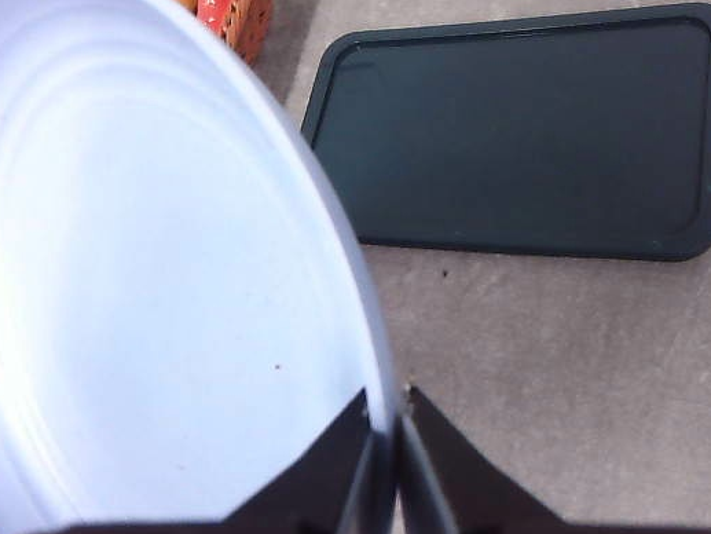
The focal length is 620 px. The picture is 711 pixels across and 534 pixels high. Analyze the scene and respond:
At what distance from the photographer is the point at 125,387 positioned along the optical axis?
7.93 inches

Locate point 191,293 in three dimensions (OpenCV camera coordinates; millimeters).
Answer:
(-45, 8, 175)

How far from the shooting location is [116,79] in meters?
0.165

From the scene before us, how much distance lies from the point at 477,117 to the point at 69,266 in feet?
0.912

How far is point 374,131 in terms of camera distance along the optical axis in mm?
430

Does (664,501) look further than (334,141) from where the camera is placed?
No

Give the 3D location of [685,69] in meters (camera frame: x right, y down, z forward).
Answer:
(0.192, -0.115, 0.356)

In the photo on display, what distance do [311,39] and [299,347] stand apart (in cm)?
38.9

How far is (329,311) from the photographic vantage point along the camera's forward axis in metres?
0.145

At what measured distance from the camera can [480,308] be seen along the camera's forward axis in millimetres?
352

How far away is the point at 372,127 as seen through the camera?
0.432 m

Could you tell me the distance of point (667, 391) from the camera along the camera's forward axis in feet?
0.977

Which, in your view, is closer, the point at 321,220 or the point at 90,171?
the point at 321,220

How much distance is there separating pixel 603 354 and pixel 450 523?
0.869 feet

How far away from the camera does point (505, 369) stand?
1.091 feet

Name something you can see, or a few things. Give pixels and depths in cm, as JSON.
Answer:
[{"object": "blue plate", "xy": [146, 271], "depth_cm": 18.4}]

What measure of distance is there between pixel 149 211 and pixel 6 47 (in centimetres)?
5.8

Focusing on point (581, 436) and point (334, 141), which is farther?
point (334, 141)
